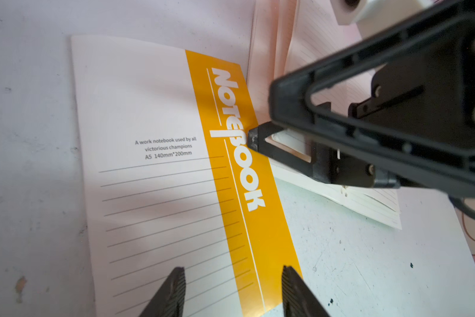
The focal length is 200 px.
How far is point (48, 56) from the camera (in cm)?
12.9
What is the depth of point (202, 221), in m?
0.153
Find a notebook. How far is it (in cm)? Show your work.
Pixel: (184, 206)
Edges: (85, 196), (273, 179)
Size in pixels = sqrt((273 - 85)^2 + (196 - 179)^2) = 189 px
Physical size ≈ 15.3 cm
Distance from the camera = focal length * physical size / size in pixels = 200 * 15.3 / 189 = 16.2 cm
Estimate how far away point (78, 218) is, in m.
0.115
